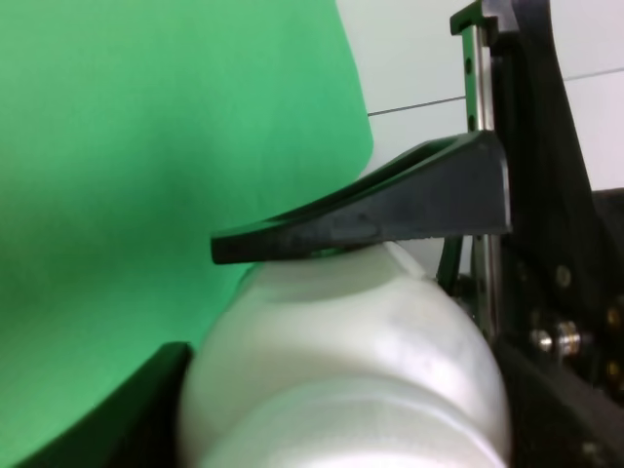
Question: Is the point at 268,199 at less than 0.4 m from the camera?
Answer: No.

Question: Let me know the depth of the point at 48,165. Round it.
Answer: Close to 0.34 m.

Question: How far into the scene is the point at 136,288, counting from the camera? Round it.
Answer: That's 0.39 m.

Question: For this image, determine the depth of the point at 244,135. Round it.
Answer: Roughly 0.51 m.

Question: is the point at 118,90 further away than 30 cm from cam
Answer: Yes.

